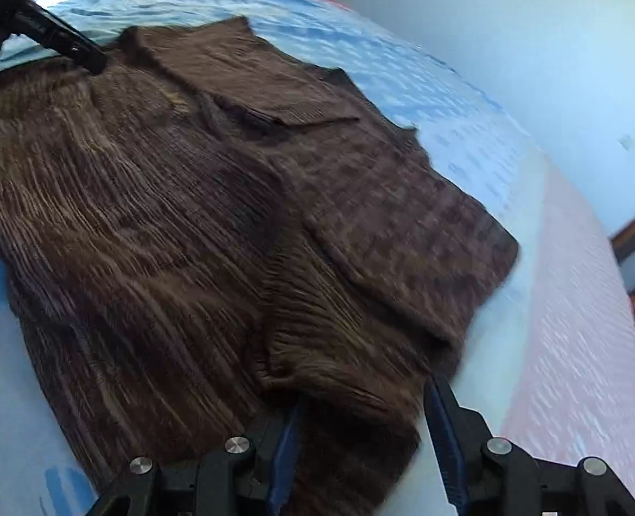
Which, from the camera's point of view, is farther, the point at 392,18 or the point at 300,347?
the point at 392,18

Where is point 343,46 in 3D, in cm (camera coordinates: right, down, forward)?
(2.7, -32.5, 43.6)

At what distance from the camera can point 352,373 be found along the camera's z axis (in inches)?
3.87

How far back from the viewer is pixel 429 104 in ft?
1.32

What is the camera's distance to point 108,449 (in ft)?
0.21

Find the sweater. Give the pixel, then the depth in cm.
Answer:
(188, 226), 12.2 cm

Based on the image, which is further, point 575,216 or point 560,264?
point 575,216

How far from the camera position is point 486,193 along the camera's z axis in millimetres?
293

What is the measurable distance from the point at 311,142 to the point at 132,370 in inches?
5.89

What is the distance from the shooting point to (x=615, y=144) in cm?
136.4

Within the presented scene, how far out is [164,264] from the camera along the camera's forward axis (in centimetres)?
10.7

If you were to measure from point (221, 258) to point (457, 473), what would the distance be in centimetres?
10.2

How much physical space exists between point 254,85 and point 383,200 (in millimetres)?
122

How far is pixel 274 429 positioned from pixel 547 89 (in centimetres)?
228.8

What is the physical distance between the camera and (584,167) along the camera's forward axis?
1.56 metres

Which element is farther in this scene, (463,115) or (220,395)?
(463,115)

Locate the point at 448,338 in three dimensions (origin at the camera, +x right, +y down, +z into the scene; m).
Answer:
(0.053, 0.033, 0.126)

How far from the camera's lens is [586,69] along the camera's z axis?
4.221 ft
